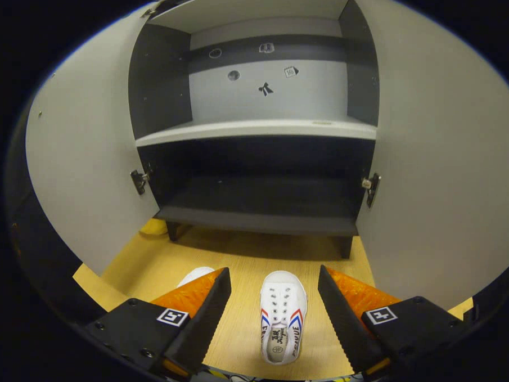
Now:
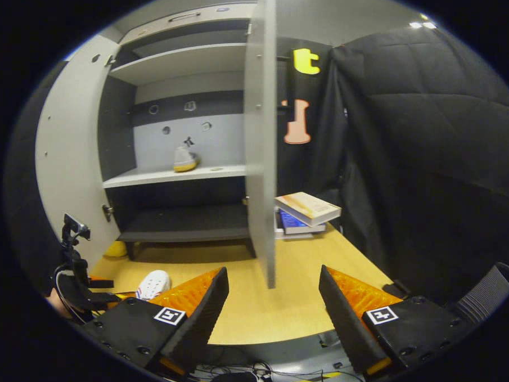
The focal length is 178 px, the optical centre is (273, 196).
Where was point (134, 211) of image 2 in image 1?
[182, 176]
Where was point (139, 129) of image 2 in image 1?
[196, 76]
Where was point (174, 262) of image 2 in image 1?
[231, 252]
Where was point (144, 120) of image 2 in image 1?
[203, 66]
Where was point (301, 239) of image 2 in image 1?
hidden
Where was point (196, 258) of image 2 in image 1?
[263, 251]
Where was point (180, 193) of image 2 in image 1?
[251, 157]
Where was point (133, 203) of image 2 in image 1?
[182, 166]
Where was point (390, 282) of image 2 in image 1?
[468, 309]
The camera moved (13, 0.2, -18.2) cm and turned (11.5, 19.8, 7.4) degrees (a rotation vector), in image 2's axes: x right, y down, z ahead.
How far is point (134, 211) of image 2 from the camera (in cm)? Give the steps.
In image 1: (182, 176)
Lens distortion: too large to triangulate
Depth ≈ 54.9 cm
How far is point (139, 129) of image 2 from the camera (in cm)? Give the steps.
In image 1: (196, 76)
Lens distortion: too large to triangulate
Depth ≈ 55.3 cm
